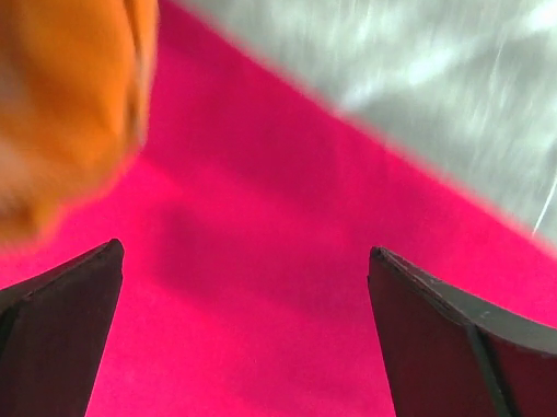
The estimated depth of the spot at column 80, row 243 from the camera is 0.182 meters.
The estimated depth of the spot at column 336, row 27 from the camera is 0.177 meters.
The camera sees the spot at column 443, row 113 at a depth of 0.189 meters.
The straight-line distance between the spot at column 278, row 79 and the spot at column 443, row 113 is 0.074 meters.
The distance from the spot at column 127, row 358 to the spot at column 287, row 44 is 0.156 meters.
